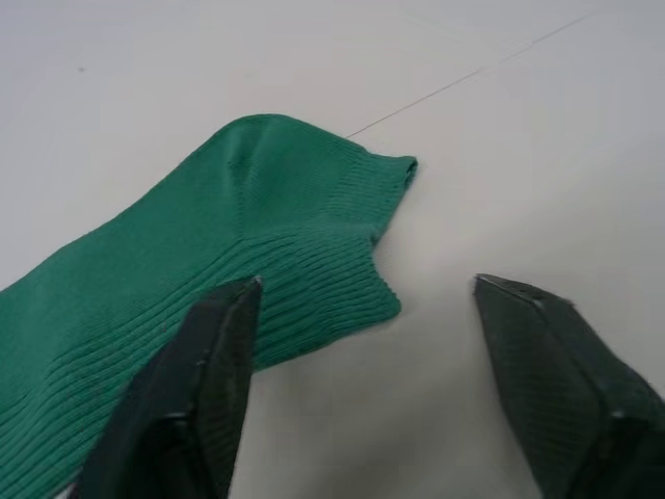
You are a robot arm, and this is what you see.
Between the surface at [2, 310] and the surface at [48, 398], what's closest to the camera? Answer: The surface at [48, 398] is closest.
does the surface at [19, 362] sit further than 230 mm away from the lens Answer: no
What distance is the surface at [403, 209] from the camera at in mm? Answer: I'd estimate 126 mm.
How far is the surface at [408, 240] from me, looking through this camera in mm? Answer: 123 mm, roughly.
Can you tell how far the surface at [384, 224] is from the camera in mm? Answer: Close to 118 mm.
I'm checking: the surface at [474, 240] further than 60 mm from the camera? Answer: yes
